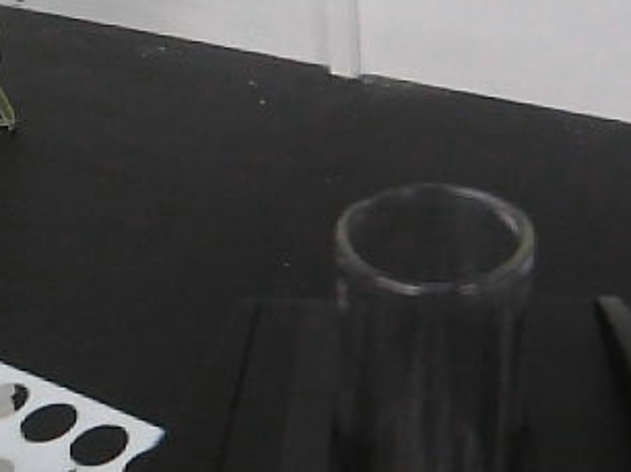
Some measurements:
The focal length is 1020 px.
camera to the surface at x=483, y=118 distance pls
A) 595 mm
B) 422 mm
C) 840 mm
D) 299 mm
C
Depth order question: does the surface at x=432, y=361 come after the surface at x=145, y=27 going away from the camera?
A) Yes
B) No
B
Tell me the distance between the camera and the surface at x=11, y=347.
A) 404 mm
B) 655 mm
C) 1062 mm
B
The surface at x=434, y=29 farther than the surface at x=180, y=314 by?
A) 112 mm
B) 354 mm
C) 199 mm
C
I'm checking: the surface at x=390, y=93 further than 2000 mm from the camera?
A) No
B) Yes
A
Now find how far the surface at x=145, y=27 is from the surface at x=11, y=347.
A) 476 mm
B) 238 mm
A
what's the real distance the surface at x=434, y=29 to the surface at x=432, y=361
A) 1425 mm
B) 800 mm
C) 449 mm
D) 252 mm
B
